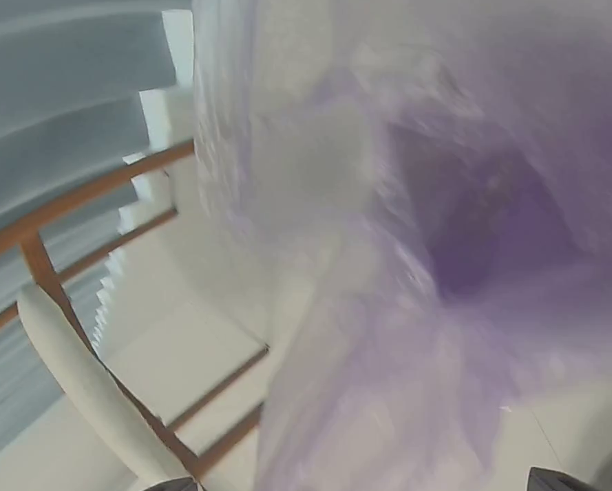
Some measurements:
Guess how far the spot at pixel (177, 28) is from the lens. Roughly is fine.
Around 0.61 meters.

Okay, the spot at pixel (145, 41) versus the spot at pixel (132, 436): which one's closer to the camera?
The spot at pixel (132, 436).

How much extra depth does the spot at pixel (57, 167) have over the spot at pixel (62, 345)? Roughly is fine.
Around 0.27 meters.

Estimate, in the real 3D scene, the distance from the spot at pixel (145, 41) to the spot at pixel (62, 345). Roughly is fine.
Around 0.50 meters.

